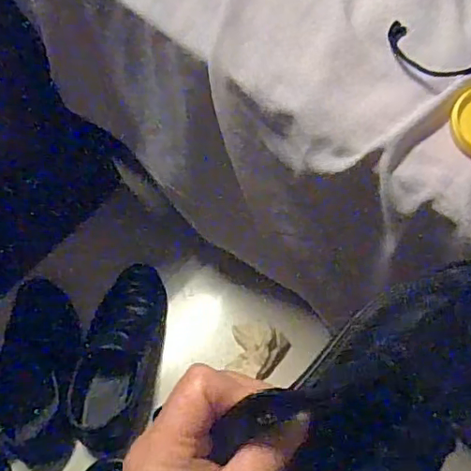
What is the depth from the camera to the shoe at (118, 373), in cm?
84.7
